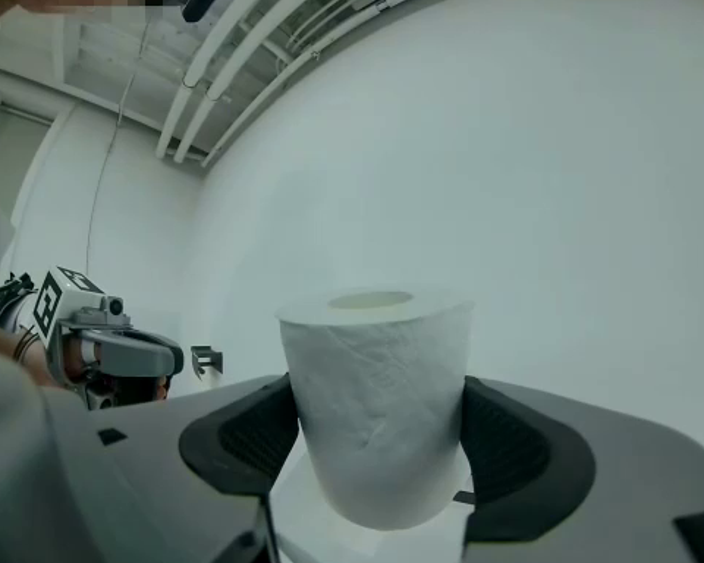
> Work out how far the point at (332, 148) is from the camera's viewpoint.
About 0.635 meters.
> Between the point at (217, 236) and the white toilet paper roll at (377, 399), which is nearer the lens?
The white toilet paper roll at (377, 399).
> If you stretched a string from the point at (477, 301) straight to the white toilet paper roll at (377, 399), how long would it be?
About 0.329 meters.
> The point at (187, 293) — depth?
About 1.434 meters.
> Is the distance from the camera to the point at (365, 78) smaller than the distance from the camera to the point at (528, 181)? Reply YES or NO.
NO.
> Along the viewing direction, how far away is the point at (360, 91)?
About 0.612 meters.
